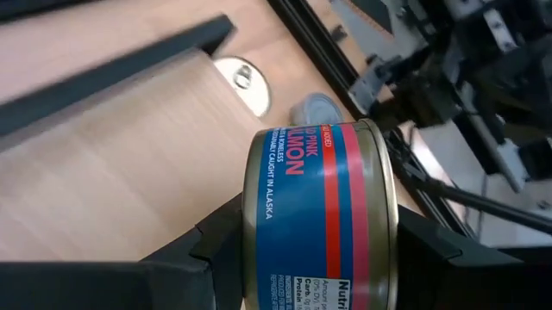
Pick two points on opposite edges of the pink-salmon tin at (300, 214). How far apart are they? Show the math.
Actual span ≈ 4.3 cm
Opposite edges: (242, 214), (398, 214)
Apparent span = 398 − 242 = 156 px
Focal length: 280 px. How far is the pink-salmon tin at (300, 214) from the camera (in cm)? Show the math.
Depth = focal length × actual span ÷ apparent span = 280 × 4.3 ÷ 156 = 7.7 cm
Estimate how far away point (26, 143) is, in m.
0.117
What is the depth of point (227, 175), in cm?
16.9
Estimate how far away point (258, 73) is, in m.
0.414
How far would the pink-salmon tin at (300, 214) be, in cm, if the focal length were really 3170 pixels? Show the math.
Depth = focal length × actual span ÷ apparent span = 3170 × 4.3 ÷ 156 = 87.4 cm
